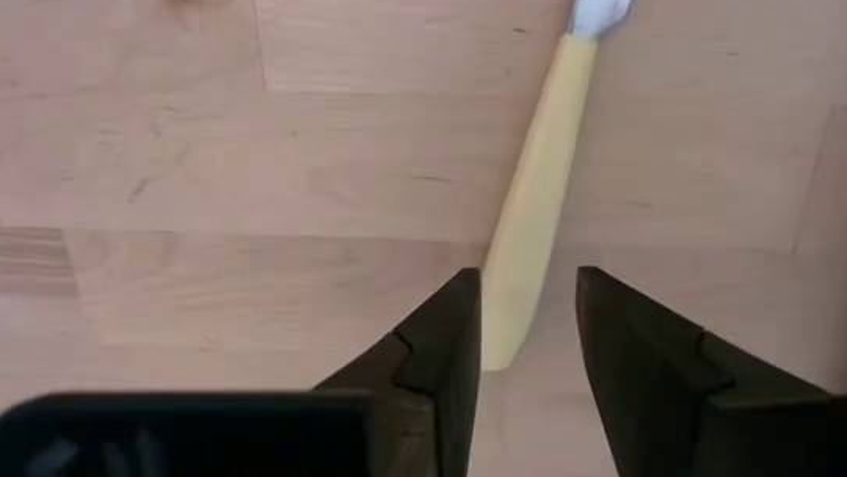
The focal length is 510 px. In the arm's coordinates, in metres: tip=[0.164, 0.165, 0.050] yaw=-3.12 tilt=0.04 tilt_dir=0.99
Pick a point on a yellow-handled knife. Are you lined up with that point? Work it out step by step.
Yellow-handled knife: at (532, 198)
Where the gripper would land: (514, 188)
Error right in the image ≈ 0.006 m
Error up in the image ≈ -0.003 m
Image right, in the arm's axes = (cos(yaw), sin(yaw)) = (cos(-3.12), sin(-3.12)) = (-1.000, -0.022)
Image up, in the arm's axes = (-sin(yaw), cos(yaw)) = (0.022, -1.000)
Move = error right · image right + error up · image up = 0.006 · (-1.000, -0.022) + (-0.003) · (0.022, -1.000) = (-0.006, 0.003) m
New position = tip + move = (0.164, 0.165) + (-0.006, 0.003) = (0.158, 0.168) m
Length of the move = √((-0.006)² + 0.003²) = 0.007 m
Lined up (within 0.02 m)? 0.007 < 0.02, so yes
